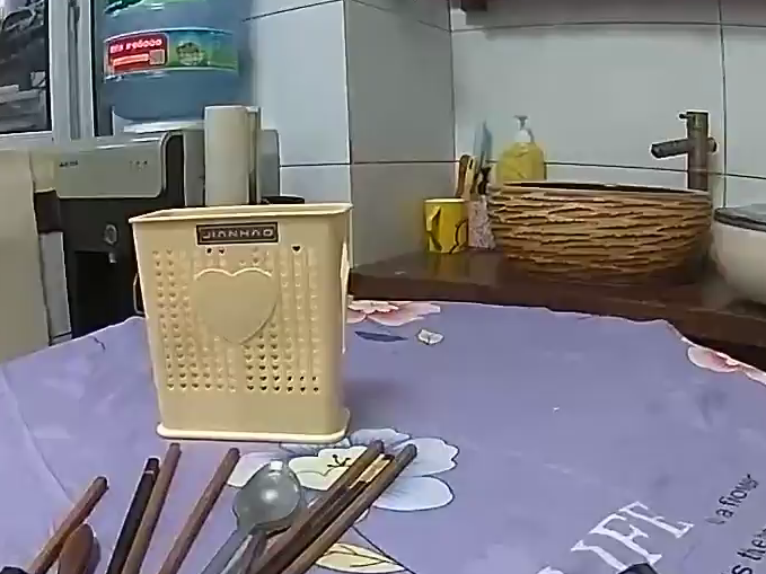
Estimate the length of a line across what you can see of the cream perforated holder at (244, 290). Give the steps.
Real size ≈ 13.4 cm
Edge pixels: (147, 323), (344, 323)
Size in the image = 344 - 147 = 197 px
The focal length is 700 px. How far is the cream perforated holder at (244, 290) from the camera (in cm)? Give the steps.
Depth = focal length × real size / size in the image = 700 × 13.4 / 197 = 47.6 cm
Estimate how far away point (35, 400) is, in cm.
56.0
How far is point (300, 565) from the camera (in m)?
0.323
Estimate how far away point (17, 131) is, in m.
1.218
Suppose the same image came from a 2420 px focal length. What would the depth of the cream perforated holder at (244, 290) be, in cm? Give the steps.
Depth = focal length × real size / size in the image = 2420 × 13.4 / 197 = 164.6 cm
